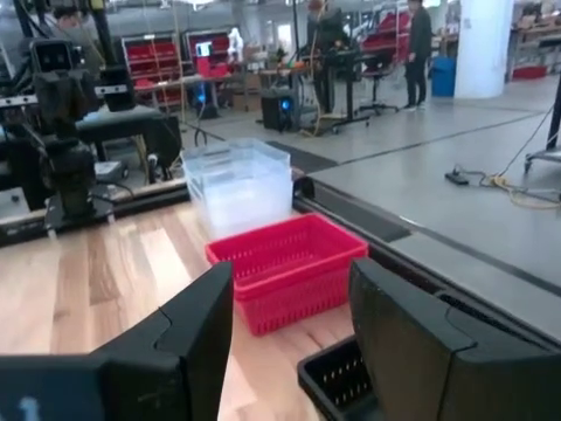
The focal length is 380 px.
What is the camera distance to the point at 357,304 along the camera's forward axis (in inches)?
3.97

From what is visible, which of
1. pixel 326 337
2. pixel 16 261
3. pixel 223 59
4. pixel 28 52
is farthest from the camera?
pixel 223 59

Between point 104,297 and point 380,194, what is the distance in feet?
9.25

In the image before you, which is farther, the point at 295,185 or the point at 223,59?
the point at 223,59

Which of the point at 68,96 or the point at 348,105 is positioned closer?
the point at 68,96

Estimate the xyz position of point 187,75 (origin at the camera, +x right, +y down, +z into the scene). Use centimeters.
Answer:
(-116.7, -168.9, 471.3)

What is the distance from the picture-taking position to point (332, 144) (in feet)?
15.27

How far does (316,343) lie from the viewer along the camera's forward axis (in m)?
0.38

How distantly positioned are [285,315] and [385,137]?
14.832 ft

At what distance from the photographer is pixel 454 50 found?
5.48 m

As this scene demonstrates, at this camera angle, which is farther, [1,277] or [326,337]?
[1,277]

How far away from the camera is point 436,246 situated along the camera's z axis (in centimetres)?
229.5

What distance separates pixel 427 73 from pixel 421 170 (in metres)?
2.63

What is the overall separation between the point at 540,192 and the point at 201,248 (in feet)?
9.78

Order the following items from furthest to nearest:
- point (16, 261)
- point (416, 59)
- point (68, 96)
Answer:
point (416, 59), point (16, 261), point (68, 96)

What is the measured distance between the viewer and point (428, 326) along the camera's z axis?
7.0cm

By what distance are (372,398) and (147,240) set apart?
457mm

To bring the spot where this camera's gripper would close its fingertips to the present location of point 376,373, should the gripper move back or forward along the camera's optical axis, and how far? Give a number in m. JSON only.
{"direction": "back", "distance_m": 0.020}

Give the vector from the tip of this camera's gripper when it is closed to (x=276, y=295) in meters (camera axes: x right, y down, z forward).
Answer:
(-0.008, 0.063, 0.263)

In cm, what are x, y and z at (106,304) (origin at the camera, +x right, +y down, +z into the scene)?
(-22.1, 12.0, 46.8)

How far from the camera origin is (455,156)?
147.04 inches

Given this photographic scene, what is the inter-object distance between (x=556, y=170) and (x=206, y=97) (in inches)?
149.81

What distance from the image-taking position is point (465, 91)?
5419mm

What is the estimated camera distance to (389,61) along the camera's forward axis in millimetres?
5296

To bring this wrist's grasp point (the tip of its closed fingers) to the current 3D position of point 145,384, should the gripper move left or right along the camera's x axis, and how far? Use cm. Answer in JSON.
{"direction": "left", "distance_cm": 2.0}

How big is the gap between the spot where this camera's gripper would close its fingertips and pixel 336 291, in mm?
319

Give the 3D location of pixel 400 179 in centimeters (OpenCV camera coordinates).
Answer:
(103.1, -26.7, 337.4)
